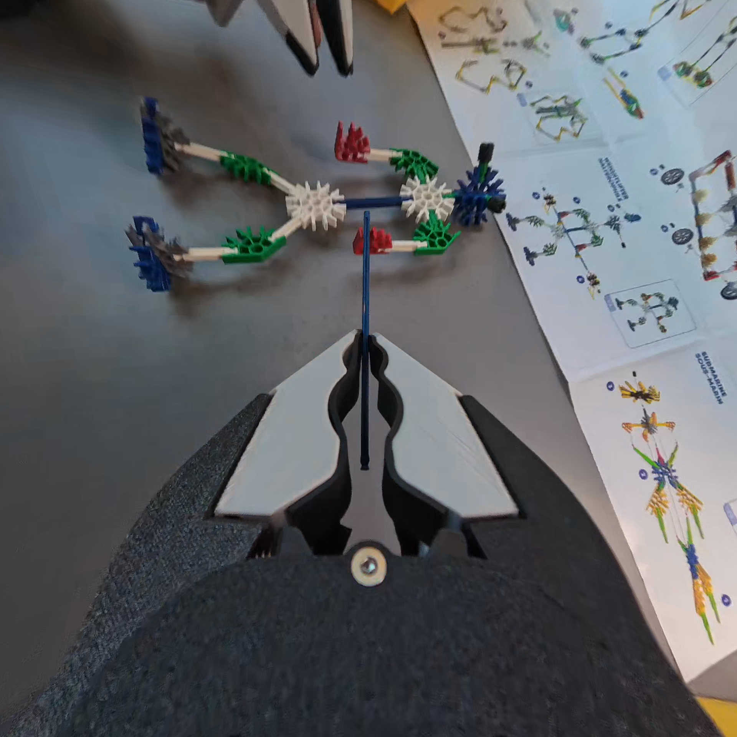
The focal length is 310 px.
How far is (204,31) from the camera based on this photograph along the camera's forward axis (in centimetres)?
22.9

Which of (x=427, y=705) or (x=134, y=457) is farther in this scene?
(x=134, y=457)

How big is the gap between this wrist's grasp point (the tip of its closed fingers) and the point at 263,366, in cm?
6.9

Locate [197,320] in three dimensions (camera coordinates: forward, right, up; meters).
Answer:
(0.180, -0.100, 0.028)

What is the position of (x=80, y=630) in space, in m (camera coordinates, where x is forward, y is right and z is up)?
(0.138, -0.128, -0.117)

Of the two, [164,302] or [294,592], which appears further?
[164,302]

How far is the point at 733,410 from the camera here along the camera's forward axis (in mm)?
235

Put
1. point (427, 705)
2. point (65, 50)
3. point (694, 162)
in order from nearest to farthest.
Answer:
1. point (427, 705)
2. point (65, 50)
3. point (694, 162)

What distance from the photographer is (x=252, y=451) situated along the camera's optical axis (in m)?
0.078

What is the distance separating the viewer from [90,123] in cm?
19.6

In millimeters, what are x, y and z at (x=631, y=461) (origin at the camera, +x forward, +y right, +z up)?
(210, 179, -63)

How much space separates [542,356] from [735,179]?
0.737ft

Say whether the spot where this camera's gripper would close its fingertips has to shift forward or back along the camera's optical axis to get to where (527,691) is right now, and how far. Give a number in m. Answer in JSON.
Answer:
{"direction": "back", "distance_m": 0.113}

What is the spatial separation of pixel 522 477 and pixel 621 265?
26.8cm

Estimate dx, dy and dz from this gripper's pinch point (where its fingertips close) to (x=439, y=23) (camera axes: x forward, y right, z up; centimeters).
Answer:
(12.2, 6.3, 29.3)

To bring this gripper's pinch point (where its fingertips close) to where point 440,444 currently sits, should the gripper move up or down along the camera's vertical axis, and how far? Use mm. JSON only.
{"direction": "down", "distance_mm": 34}

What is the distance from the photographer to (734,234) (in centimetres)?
24.6

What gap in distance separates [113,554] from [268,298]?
0.151 metres

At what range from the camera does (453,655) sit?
4.2 centimetres

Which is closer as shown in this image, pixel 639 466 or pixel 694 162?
pixel 639 466

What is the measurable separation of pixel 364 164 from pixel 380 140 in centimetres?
2.8

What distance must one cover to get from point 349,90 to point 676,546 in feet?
1.312

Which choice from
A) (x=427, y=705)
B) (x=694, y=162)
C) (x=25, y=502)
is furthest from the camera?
(x=694, y=162)

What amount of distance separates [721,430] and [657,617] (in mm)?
141

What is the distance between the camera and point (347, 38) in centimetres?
14.4

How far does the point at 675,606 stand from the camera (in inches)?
7.60

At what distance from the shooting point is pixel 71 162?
0.616 ft
